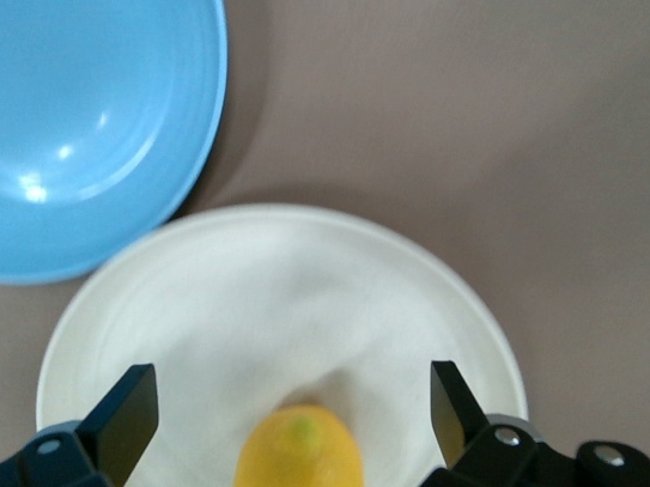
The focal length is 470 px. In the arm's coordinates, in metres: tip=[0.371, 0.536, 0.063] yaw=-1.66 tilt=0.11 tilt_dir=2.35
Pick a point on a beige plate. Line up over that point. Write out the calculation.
Beige plate: pixel (155, 306)
Spot straight below the gripper: (310, 300)
Offset right in the image ~ -0.075 m
Offset up in the image ~ -0.002 m
Image right, in the arm's axes = (cos(yaw), sin(yaw)) = (cos(-1.66), sin(-1.66)) = (-0.089, -0.996)
Image up, in the arm's axes = (-sin(yaw), cos(yaw)) = (0.996, -0.089)
Move = offset right * image right + offset up * image up = -0.075 * (-0.089, -0.996) + (-0.002) * (0.996, -0.089) = (0.005, 0.075) m
New position = tip + move = (0.371, 0.536) + (0.005, 0.075) = (0.376, 0.611) m
Length of the move = sqrt(0.005**2 + 0.075**2) = 0.075 m
Already lined up (within 0.02 m)? 0.075 >= 0.02, so no
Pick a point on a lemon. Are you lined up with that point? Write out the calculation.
Lemon: pixel (297, 451)
Spot straight below the gripper: (310, 300)
Offset right in the image ~ -0.004 m
Offset up in the image ~ -0.058 m
Image right, in the arm's axes = (cos(yaw), sin(yaw)) = (cos(-1.66), sin(-1.66)) = (-0.089, -0.996)
Image up, in the arm's axes = (-sin(yaw), cos(yaw)) = (0.996, -0.089)
Move = offset right * image right + offset up * image up = -0.004 * (-0.089, -0.996) + (-0.058) * (0.996, -0.089) = (-0.057, 0.009) m
New position = tip + move = (0.371, 0.536) + (-0.057, 0.009) = (0.314, 0.545) m
Length of the move = sqrt((-0.057)**2 + 0.009**2) = 0.058 m
Lined up (within 0.02 m)? 0.058 >= 0.02, so no
